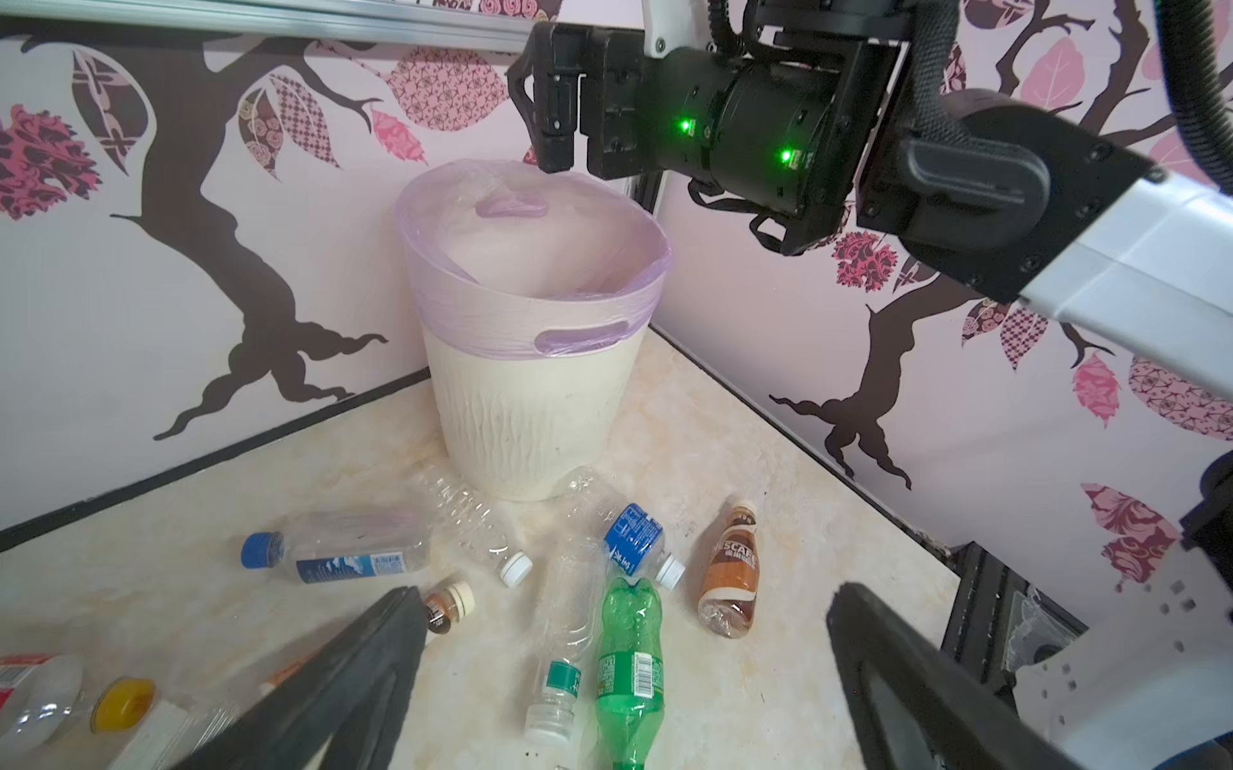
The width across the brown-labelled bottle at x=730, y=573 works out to 6 cm.
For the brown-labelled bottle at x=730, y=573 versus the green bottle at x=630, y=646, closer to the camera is the green bottle.
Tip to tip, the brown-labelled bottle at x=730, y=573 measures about 16 cm.
